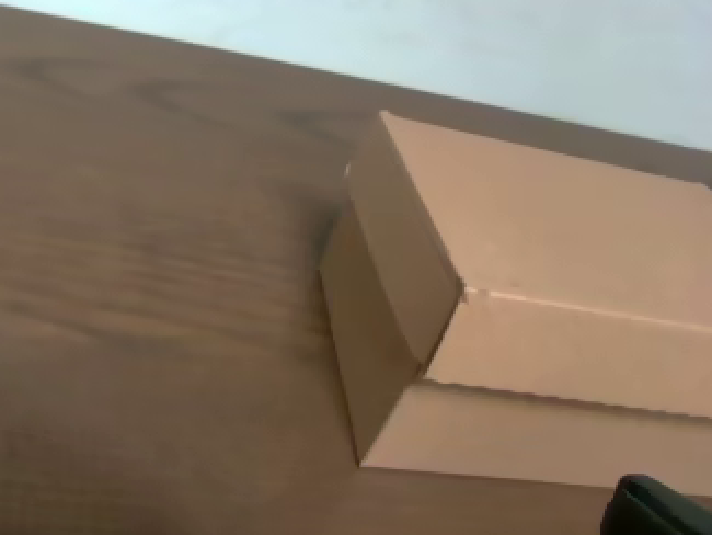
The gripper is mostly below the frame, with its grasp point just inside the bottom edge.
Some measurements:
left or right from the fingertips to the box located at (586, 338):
Right.
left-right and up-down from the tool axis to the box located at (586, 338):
Right 11.5 centimeters, then down 6.6 centimeters.
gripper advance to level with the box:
14.8 centimeters.
